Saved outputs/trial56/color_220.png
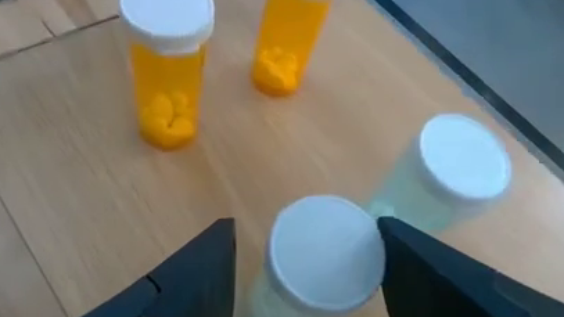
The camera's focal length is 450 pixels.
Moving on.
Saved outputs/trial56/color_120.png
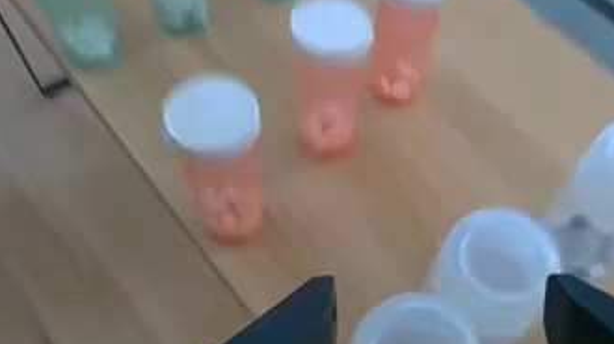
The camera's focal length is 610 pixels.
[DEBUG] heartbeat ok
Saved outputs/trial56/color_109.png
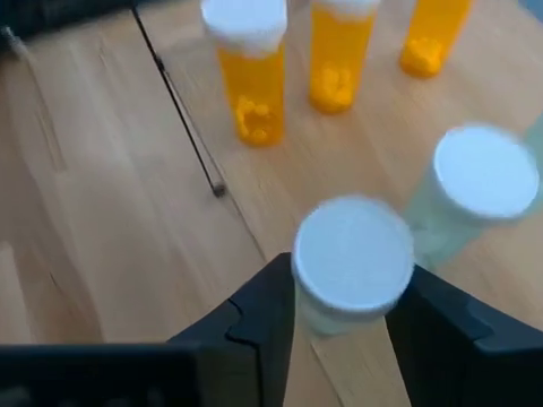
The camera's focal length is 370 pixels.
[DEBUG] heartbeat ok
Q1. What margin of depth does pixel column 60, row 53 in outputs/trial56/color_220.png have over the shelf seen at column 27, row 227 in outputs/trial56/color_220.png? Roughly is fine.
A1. Roughly 4 cm.

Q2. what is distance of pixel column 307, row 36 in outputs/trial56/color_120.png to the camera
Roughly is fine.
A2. Roughly 19 cm.

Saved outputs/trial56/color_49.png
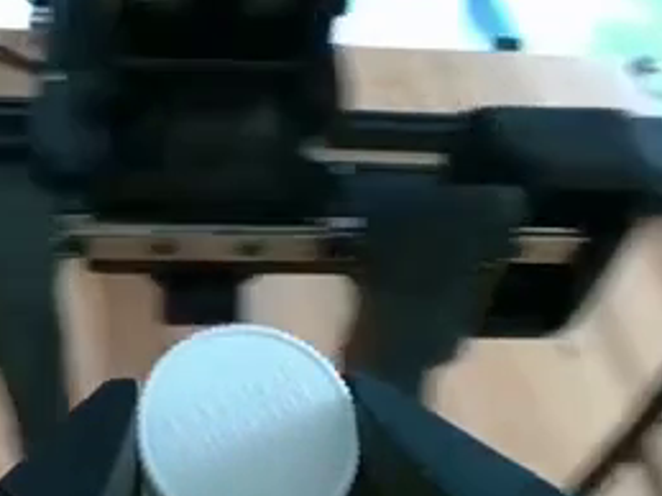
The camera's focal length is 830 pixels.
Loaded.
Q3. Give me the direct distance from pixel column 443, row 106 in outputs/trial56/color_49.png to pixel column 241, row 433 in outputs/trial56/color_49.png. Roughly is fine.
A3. Roughly 57 cm.

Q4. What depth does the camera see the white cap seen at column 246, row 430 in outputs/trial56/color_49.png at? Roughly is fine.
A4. Roughly 9 cm.

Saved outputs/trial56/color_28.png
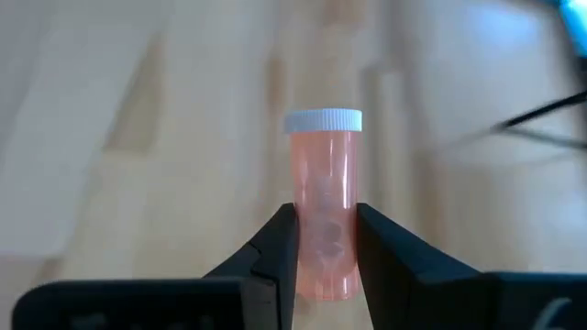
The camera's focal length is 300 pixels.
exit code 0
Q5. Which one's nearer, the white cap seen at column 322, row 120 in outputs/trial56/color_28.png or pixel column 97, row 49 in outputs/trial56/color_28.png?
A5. The white cap seen at column 322, row 120 in outputs/trial56/color_28.png.

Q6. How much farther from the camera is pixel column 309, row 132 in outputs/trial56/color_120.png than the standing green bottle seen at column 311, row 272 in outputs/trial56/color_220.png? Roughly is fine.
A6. 14 cm.

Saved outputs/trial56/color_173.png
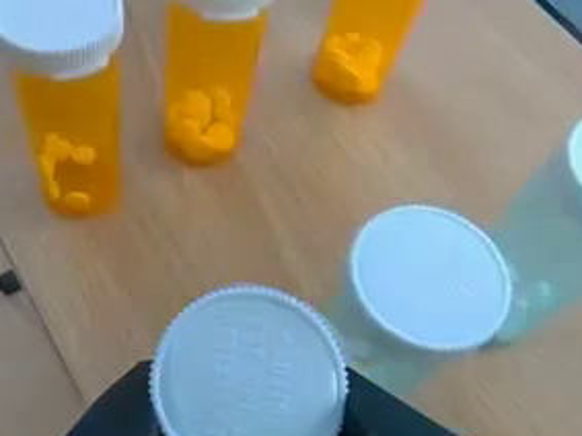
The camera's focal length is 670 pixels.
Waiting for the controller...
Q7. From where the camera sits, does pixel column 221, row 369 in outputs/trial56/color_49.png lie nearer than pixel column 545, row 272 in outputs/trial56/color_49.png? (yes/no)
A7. Yes.

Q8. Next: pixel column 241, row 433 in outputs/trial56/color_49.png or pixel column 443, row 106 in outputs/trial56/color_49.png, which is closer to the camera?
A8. Pixel column 241, row 433 in outputs/trial56/color_49.png.

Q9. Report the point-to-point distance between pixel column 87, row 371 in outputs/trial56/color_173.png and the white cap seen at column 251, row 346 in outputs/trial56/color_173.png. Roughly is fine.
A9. Roughly 8 cm.

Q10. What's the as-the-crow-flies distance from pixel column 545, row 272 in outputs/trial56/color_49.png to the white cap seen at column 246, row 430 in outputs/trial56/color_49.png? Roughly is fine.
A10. Roughly 12 cm.

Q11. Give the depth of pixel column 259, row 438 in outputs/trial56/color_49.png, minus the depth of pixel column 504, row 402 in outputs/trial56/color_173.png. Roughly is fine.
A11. -8 cm.

